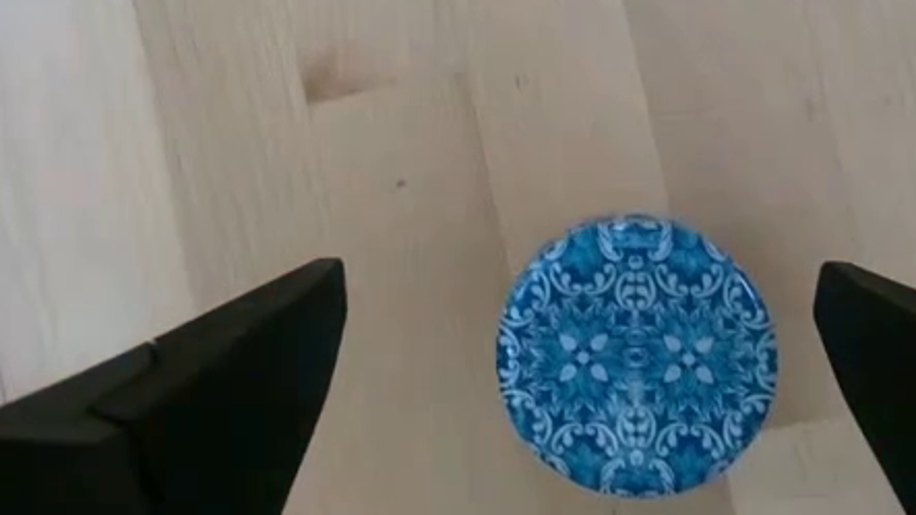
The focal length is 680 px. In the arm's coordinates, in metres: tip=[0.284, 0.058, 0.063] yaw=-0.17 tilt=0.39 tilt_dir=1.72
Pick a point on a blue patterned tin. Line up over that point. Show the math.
Blue patterned tin: pixel (637, 350)
Where the gripper would land: (597, 267)
Offset right in the image ≈ 0.009 m
Offset up in the image ≈ -0.019 m
Image right, in the arm's axes = (cos(yaw), sin(yaw)) = (cos(-0.17), sin(-0.17)) = (0.986, -0.169)
Image up, in the arm's axes = (-sin(yaw), cos(yaw)) = (0.169, 0.986)
Move = offset right × image right + offset up × image up = 0.009 × (0.986, -0.169) + (-0.019) × (0.169, 0.986) = (0.006, -0.020) m
Goal = tip + move = (0.284, 0.058) + (0.006, -0.020) = (0.290, 0.038) m
Distance to move = √(0.006² + (-0.020)²) = 0.021 m
Lined up to begin with (within 0.02 m)? 0.021 ≥ 0.02, so no
